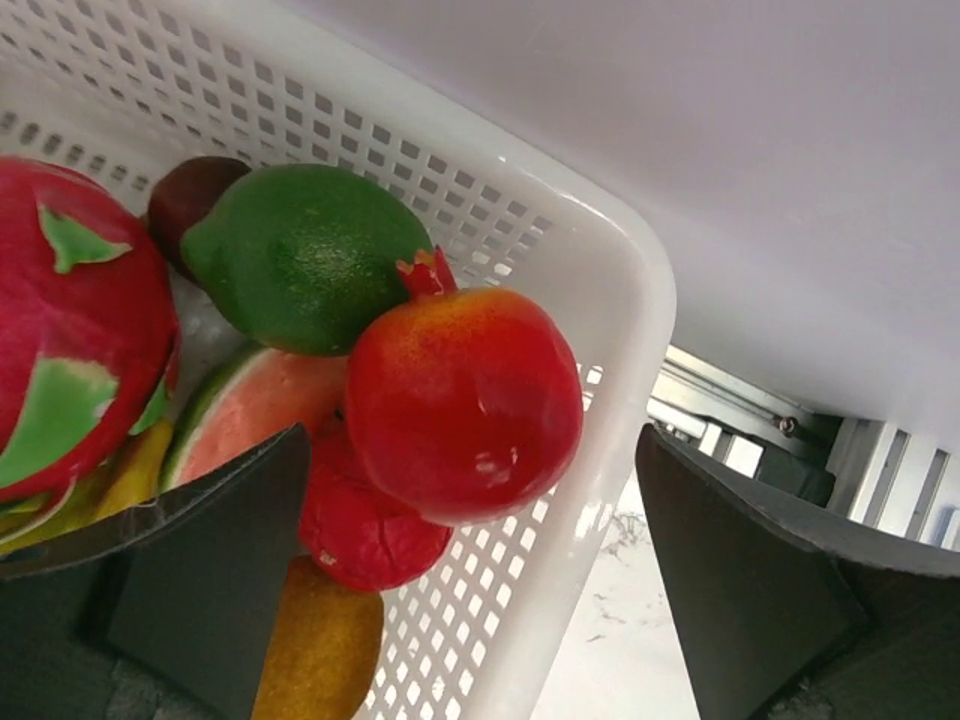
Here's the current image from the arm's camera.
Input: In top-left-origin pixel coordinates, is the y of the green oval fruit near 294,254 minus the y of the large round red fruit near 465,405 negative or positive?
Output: negative
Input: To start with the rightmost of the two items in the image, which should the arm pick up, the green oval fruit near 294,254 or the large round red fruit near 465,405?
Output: the large round red fruit
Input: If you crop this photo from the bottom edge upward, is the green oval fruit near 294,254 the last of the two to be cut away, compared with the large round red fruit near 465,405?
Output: yes
